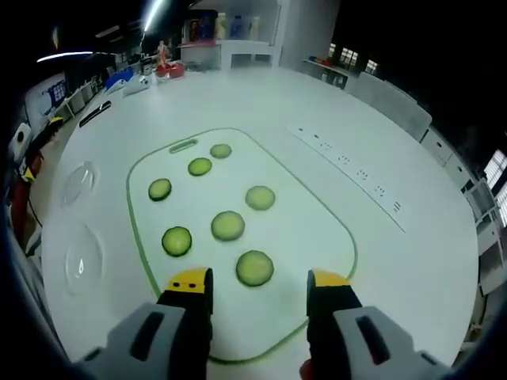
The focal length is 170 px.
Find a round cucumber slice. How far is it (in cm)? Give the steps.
Pixel: (227, 225)
Opposite edges: (211, 225), (244, 225)
Size in pixels = 244 - 211 = 33 px
Actual size: about 3.2 cm
Depth = focal length * actual size / size in pixels = 170 * 3.2 / 33 = 16.5 cm
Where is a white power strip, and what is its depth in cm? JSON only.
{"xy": [349, 165], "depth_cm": 25.8}
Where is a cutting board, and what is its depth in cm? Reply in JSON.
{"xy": [303, 237], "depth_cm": 16.3}
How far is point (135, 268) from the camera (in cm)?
11.9
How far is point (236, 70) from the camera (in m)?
0.65
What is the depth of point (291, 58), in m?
1.98
